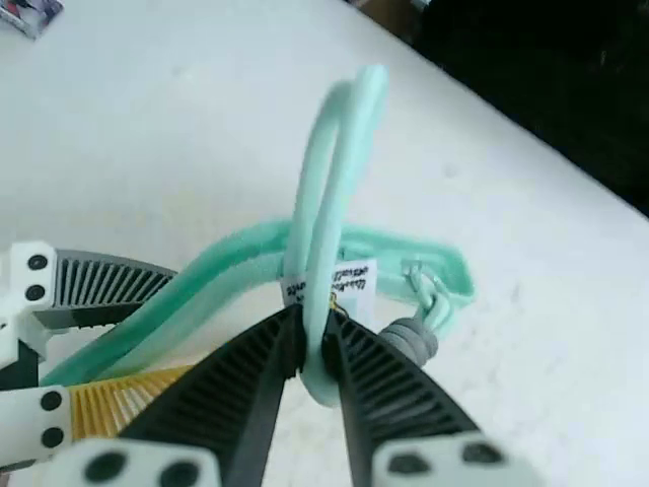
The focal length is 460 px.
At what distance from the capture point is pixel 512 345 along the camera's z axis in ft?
1.271

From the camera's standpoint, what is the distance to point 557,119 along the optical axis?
1.942ft

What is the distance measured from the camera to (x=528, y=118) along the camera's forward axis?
0.603m

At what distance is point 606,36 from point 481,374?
1.333ft

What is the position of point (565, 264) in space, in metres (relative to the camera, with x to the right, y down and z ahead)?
(0.218, 0.019, 0.434)

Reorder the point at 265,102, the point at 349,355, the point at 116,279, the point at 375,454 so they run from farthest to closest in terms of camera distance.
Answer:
the point at 265,102 → the point at 116,279 → the point at 349,355 → the point at 375,454

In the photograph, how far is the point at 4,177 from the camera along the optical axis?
0.373m

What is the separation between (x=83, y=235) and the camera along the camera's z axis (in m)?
0.364

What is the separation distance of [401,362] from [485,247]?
344 mm

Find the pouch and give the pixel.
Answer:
[234,259]

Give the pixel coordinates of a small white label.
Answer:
[335,279]

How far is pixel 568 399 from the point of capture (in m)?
0.374

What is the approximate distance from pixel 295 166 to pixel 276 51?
15.1 centimetres

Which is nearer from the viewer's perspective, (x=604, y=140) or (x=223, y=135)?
(x=223, y=135)

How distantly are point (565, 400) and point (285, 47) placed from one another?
1.436 ft

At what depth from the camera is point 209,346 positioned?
13.50 inches

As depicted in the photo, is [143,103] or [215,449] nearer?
[215,449]

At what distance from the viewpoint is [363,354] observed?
11.3 cm

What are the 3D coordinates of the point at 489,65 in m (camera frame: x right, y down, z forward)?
(0.207, -0.239, 0.616)
